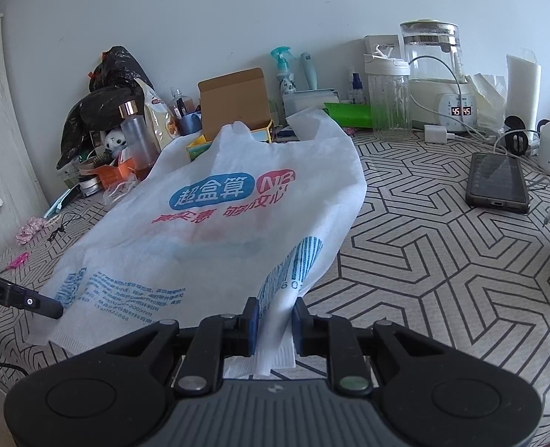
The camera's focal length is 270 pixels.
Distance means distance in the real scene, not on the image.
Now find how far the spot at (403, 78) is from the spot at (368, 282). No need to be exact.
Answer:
38 cm.
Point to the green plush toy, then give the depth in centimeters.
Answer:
I can't spot any green plush toy.
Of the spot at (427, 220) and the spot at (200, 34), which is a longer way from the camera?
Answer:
The spot at (200, 34).
